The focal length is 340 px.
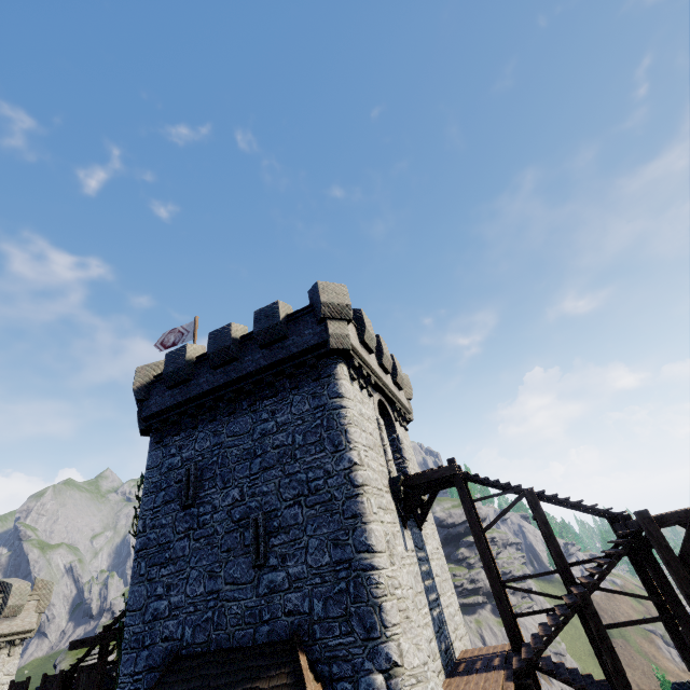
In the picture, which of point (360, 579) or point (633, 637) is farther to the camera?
point (633, 637)

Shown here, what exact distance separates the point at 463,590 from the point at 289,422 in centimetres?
8647

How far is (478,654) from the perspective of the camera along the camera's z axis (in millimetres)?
12500

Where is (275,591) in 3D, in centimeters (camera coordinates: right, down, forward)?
(-211, 746, 1045)

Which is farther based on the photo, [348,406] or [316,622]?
[348,406]

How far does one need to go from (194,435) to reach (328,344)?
7.08 meters

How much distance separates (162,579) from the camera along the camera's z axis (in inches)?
481

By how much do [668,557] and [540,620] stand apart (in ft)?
314

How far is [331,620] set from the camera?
31.1 ft

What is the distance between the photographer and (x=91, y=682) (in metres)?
14.4

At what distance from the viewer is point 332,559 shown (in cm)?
1020

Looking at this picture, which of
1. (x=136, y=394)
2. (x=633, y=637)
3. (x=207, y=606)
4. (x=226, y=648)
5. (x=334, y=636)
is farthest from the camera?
(x=633, y=637)

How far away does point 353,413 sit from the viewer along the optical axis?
41.0ft

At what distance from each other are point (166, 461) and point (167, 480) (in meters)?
0.82

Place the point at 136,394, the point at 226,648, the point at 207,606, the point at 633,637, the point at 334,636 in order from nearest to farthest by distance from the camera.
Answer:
the point at 334,636 < the point at 226,648 < the point at 207,606 < the point at 136,394 < the point at 633,637

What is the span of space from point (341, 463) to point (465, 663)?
8217 millimetres

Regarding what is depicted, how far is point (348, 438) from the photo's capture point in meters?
11.8

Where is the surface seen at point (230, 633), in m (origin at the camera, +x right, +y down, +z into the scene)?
(-3.47, 8.73, 10.44)

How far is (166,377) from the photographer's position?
51.8ft

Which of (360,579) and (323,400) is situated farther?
(323,400)

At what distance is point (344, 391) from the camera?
42.0ft

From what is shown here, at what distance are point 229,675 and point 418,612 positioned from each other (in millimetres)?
5737

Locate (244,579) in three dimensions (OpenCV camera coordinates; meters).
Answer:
(-3.22, 7.48, 11.01)
